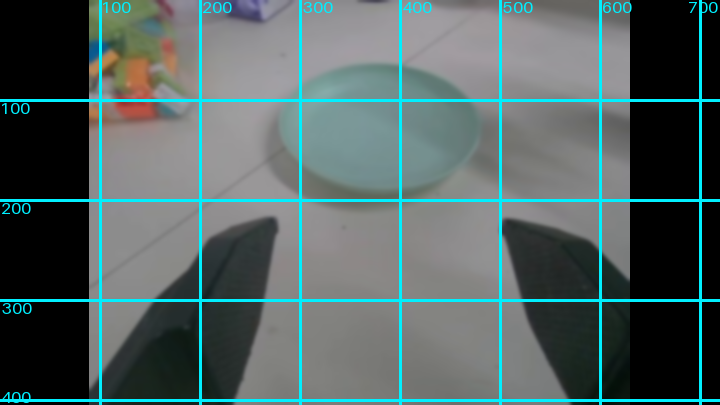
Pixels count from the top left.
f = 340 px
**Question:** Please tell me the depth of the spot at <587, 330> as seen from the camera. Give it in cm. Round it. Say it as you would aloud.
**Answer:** Seven centimetres.

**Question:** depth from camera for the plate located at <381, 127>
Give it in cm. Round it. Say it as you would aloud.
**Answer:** Thirty-four centimetres.

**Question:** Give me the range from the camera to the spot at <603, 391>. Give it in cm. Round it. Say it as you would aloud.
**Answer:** Six centimetres.

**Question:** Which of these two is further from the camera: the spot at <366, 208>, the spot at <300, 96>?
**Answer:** The spot at <300, 96>.

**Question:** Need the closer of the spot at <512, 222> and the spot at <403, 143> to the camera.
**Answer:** The spot at <512, 222>.

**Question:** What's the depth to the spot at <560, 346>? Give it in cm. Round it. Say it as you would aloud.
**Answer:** Seven centimetres.

